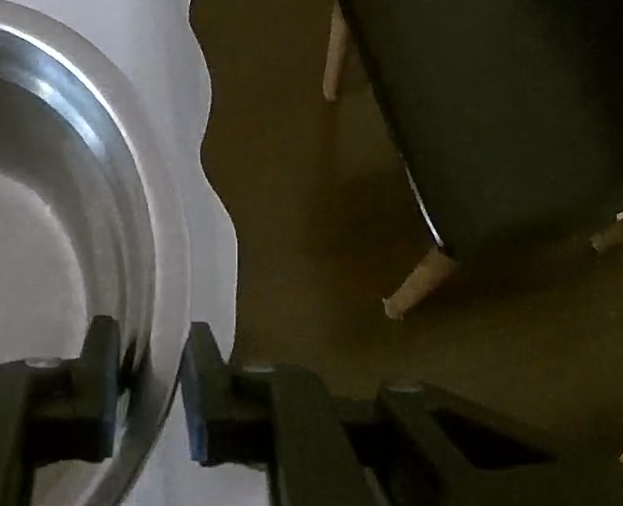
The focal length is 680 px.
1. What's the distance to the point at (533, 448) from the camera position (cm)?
7.9
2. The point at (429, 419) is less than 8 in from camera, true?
Yes
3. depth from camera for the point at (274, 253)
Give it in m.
1.057
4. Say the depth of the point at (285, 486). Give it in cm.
6.9
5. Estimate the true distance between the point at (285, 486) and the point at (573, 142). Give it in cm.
63.3
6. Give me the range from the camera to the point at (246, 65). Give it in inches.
44.8
